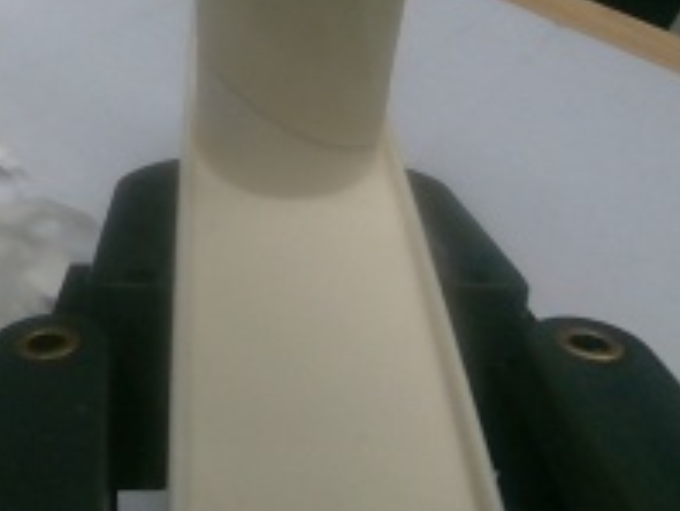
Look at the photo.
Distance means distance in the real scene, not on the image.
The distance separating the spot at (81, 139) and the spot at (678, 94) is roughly 24.7 cm.
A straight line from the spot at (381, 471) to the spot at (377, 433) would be 0.4 cm long.
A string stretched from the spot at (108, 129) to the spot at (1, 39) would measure 6.2 cm.
